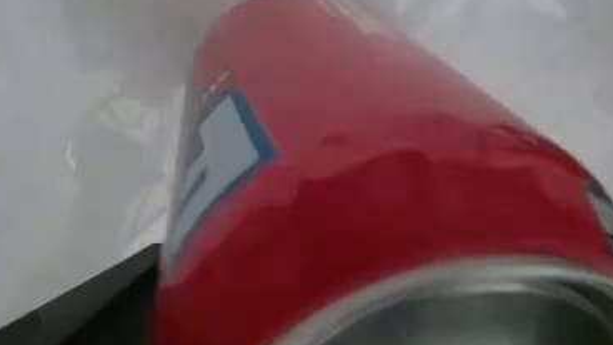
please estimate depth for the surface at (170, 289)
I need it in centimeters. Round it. 7 centimeters
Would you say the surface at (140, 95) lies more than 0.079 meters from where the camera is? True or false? True
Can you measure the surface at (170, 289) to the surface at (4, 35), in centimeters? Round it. 11 centimeters
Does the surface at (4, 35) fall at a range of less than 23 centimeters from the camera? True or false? True
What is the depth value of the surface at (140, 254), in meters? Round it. 0.10 meters
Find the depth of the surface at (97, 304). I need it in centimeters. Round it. 8 centimeters
